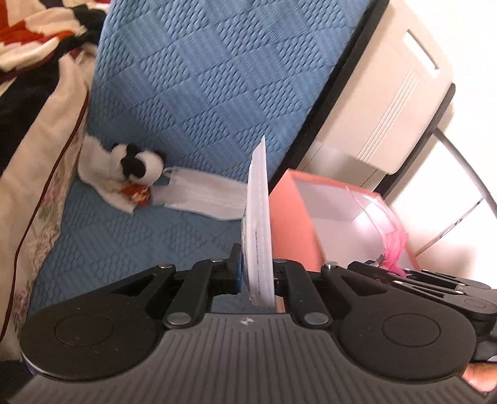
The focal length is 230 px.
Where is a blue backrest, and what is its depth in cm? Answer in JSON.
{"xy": [192, 80], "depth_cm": 29.8}
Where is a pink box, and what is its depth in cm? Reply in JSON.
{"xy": [321, 218], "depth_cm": 54.7}
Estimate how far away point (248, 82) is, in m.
0.31
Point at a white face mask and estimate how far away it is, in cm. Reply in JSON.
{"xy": [207, 194], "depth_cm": 42.9}
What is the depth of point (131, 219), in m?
0.34
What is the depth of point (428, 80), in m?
0.33
